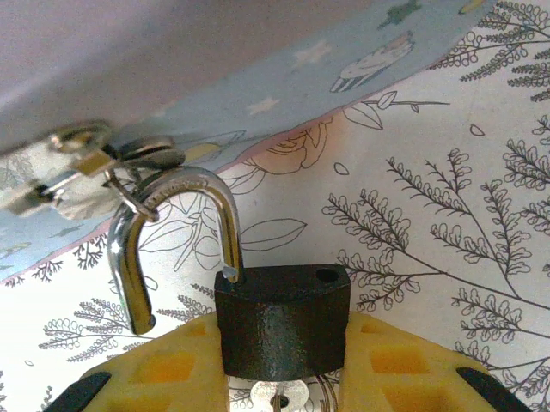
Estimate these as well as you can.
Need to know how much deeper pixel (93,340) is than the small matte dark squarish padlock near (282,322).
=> 2.4 cm
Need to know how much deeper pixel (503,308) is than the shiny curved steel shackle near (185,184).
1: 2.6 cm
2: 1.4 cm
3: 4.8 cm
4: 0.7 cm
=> 1
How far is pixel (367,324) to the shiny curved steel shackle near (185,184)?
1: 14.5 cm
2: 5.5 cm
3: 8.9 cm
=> 2
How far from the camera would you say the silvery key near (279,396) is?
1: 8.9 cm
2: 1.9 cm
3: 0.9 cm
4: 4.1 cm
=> 1
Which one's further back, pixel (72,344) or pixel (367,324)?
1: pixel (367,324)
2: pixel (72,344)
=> 2
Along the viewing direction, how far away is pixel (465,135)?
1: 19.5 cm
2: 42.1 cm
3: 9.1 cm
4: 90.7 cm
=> 3
